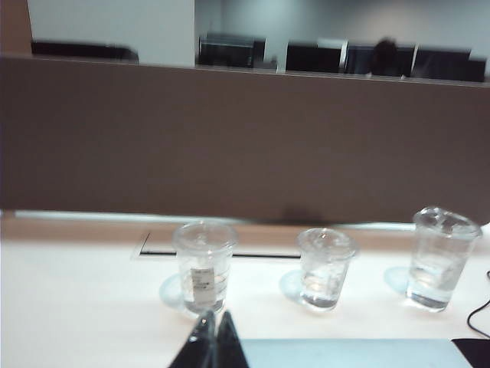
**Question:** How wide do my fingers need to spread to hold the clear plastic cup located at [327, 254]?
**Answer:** 7.1 centimetres

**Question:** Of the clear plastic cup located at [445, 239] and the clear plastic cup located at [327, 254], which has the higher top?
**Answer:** the clear plastic cup located at [445, 239]

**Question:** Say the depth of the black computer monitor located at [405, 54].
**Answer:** 296.4 centimetres

